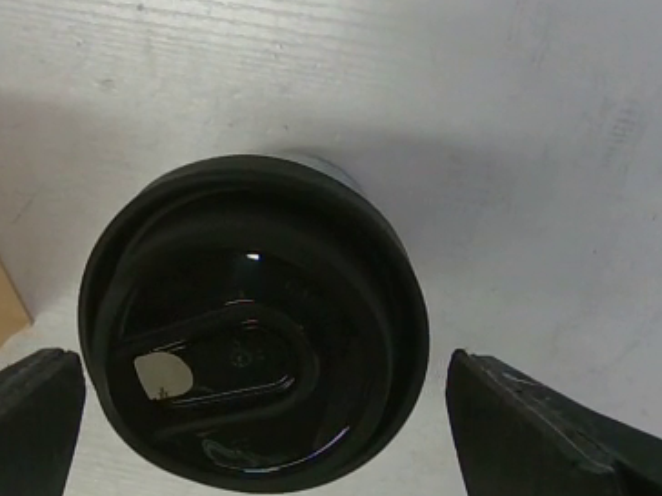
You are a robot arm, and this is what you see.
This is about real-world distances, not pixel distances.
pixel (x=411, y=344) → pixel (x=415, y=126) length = 10.6 centimetres
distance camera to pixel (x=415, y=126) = 25.2 centimetres
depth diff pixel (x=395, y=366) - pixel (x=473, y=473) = 2.9 centimetres
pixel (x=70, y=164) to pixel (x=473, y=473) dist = 19.2 centimetres
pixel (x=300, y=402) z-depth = 16.9 centimetres
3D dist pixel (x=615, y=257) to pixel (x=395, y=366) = 13.0 centimetres
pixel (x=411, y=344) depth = 16.9 centimetres
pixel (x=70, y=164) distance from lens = 26.3 centimetres
